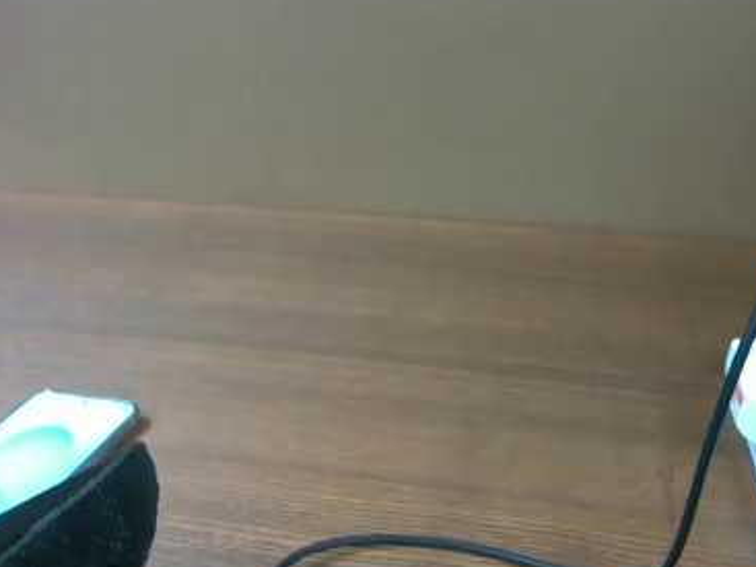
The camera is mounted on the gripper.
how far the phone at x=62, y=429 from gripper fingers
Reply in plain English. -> Distance from the fingertips to the phone at x=62, y=429: 0.353m.
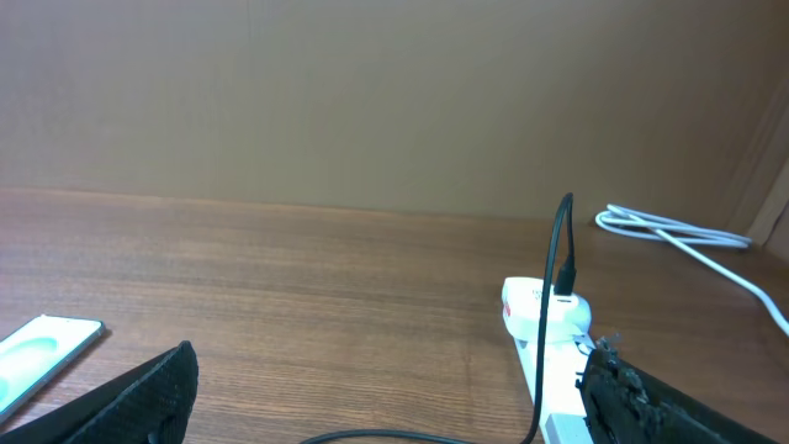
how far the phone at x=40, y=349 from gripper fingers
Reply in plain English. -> Distance from the fingertips to the phone at x=40, y=349: 0.383m.
